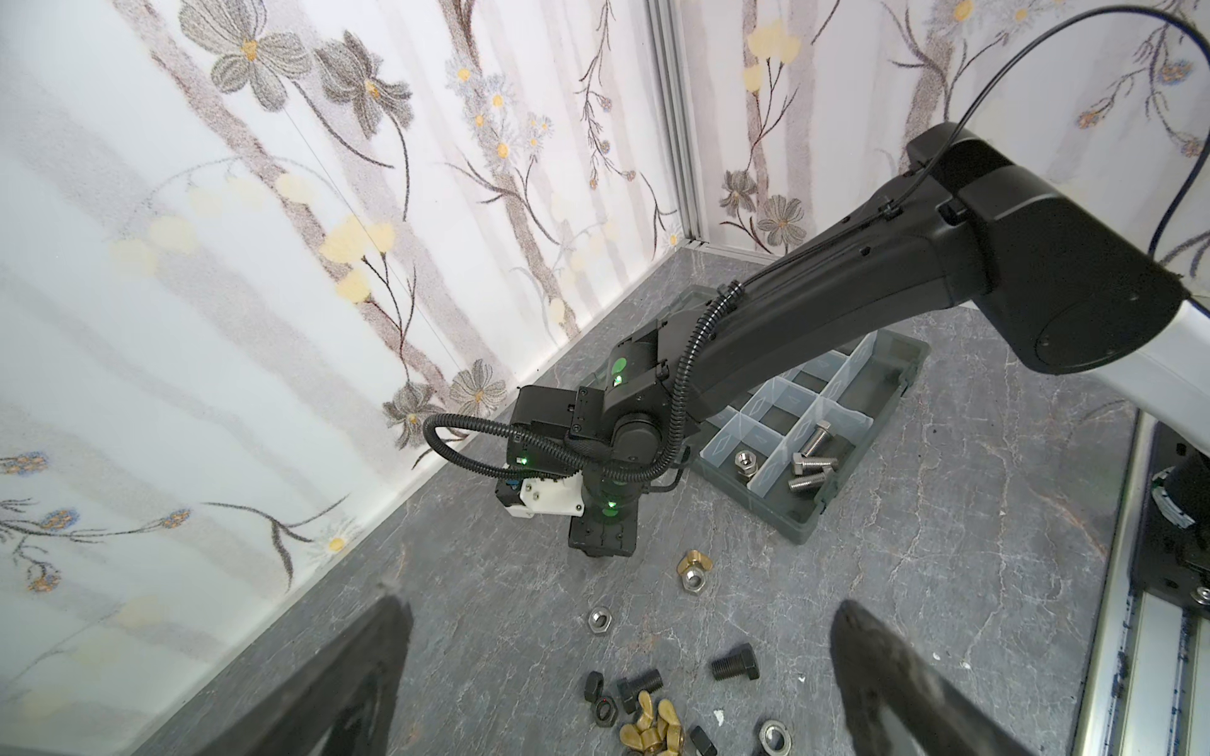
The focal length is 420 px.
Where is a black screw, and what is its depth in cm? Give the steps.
Position in the image: (737, 665)
Endpoints: (712, 674), (755, 659)
Span in pixels = sqrt((755 - 712)^2 + (674 - 659)^2) = 46 px
Real span: about 4.2 cm
Depth = focal length * real span / span in pixels = 420 * 4.2 / 46 = 38.3 cm
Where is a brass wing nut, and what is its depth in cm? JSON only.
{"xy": [695, 565], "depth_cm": 45.6}
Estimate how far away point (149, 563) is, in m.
0.474
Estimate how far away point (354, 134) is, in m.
0.491
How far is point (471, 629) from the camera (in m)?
0.469
